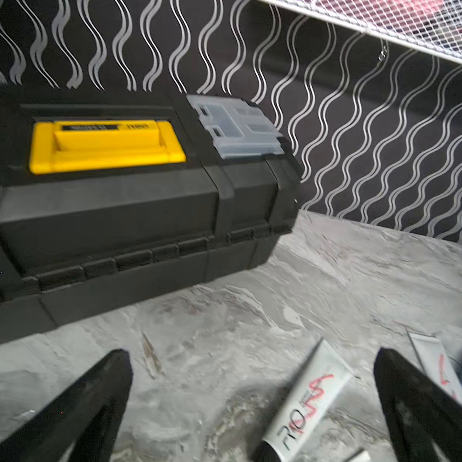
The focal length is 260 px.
I'm aiming for the black toolbox at pixel 99,191: left or right from here?
Left

In the end effector's frame, what displacement reaches the black-capped tube at pixel 310,403? Roughly is fine.
Right: 0.06 m, down: 0.21 m, forward: 0.11 m

Give me the depth of the black toolbox at pixel 99,191. Roughly is fine.
Approximately 0.21 m

Per the end effector's camera, does it need to go up or down to point at the black toolbox at pixel 99,191?
Up

